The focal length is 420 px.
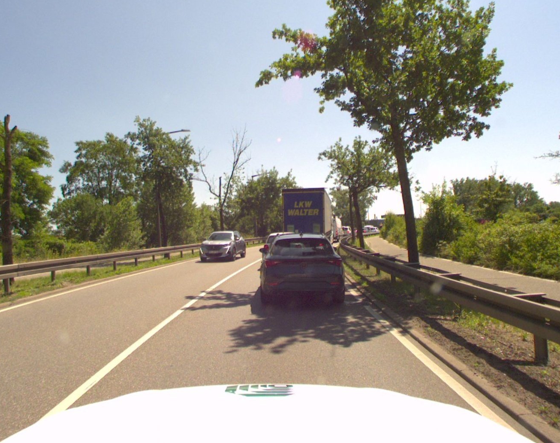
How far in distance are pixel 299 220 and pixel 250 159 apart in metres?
10.9

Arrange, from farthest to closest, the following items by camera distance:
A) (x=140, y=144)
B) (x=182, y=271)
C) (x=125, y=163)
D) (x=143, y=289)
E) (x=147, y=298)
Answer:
(x=125, y=163), (x=140, y=144), (x=182, y=271), (x=143, y=289), (x=147, y=298)

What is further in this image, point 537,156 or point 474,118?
point 537,156

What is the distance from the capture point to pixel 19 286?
34.6ft

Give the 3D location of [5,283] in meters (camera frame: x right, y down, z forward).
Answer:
(-7.34, 1.65, 10.63)

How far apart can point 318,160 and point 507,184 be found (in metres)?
11.7

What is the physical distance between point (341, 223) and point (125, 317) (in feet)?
140

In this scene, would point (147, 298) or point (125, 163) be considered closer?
point (147, 298)

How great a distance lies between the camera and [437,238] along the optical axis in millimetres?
19380

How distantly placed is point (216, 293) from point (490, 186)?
20.1 m

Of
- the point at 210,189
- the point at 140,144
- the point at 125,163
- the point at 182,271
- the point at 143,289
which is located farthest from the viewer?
the point at 125,163

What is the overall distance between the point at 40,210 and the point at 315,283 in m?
26.2

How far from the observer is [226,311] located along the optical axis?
7701 millimetres

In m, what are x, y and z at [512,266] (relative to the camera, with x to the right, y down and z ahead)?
(6.55, 1.28, 12.24)

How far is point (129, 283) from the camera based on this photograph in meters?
12.0

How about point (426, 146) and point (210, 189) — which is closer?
point (426, 146)

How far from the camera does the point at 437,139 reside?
11.6 meters

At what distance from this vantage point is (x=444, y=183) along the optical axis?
64.7 feet

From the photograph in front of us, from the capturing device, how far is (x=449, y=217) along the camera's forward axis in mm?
19612

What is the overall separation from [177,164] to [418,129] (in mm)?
14124

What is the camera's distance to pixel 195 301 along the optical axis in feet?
28.8

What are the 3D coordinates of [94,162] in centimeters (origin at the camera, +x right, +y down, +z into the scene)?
(-2271, -707, 4945)

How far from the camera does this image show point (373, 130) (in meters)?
11.1
